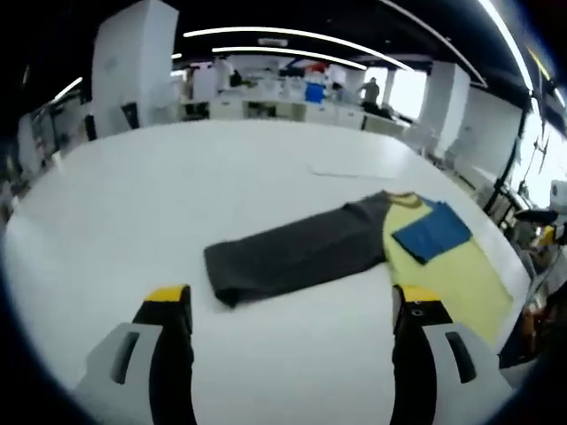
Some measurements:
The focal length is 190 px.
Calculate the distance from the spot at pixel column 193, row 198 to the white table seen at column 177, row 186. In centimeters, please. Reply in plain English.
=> Estimated: 7.4 cm.
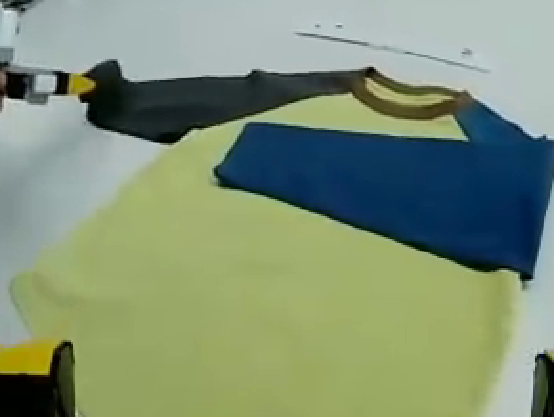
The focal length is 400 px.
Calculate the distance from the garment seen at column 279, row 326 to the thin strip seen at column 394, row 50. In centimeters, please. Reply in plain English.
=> Estimated: 39.3 cm.
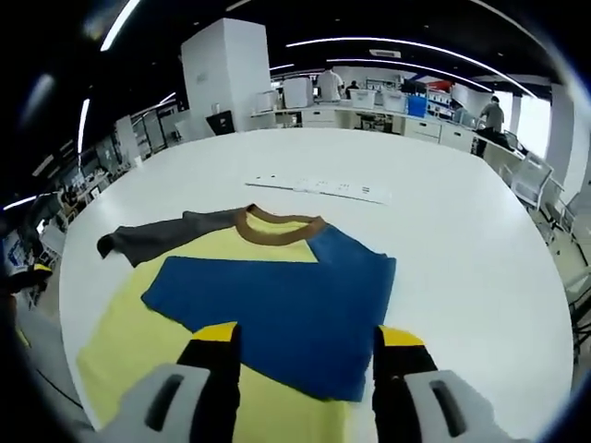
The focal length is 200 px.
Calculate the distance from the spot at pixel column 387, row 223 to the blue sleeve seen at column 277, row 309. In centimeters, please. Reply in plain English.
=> Estimated: 19.1 cm.
